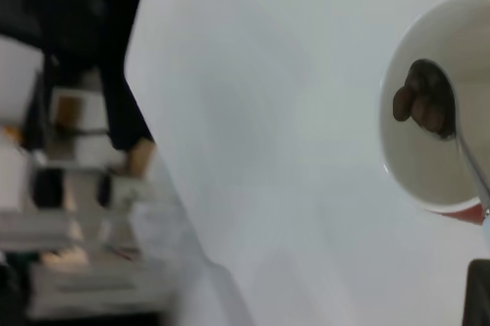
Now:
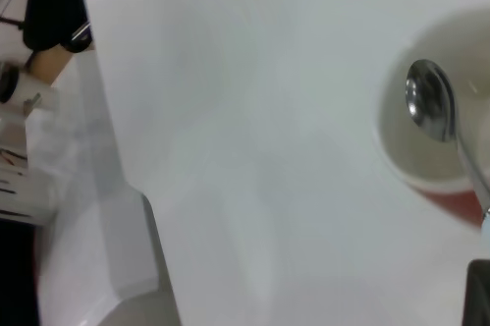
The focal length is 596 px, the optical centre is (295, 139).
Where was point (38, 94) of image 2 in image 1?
[134, 190]
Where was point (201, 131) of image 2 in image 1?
[260, 191]
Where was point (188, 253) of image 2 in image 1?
[279, 316]
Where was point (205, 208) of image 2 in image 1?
[282, 267]
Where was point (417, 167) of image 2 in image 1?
[432, 188]
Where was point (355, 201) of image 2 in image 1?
[414, 225]
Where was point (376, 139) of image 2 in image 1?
[386, 170]
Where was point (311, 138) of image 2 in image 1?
[357, 172]
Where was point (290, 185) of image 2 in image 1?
[350, 224]
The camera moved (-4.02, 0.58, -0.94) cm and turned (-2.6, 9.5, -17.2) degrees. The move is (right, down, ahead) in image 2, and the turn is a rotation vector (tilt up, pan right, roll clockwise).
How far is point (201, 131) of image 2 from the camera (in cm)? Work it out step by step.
In image 1: (260, 191)
Lens distortion: small
With the camera's turn undone = (260, 191) rotated by (2.6, -9.5, 17.2) degrees = (150, 137)
Disparity in x = 150 - 201 = -51 px
Pixels from centre = 150 - 295 = -145 px
Depth = (focal length × move right - pixels from centre × move ahead) / disparity = (596 × (-4.02) - (-145) × (-0.94)) / (-51) = (-2395.92 - 136.3) / (-51) = -2532.22 / (-51) = 49.7 cm
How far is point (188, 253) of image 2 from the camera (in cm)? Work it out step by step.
In image 1: (279, 316)
Lens distortion: small
With the camera's turn undone = (279, 316) rotated by (2.6, -9.5, 17.2) degrees = (132, 264)
Disparity in x = 132 - 188 = -56 px
Pixels from centre = 132 - 295 = -163 px
Depth = (focal length × move right - pixels from centre × move ahead) / disparity = (596 × (-4.02) - (-163) × (-0.94)) / (-56) = (-2395.92 - 153.22) / (-56) = -2549.14 / (-56) = 45.5 cm
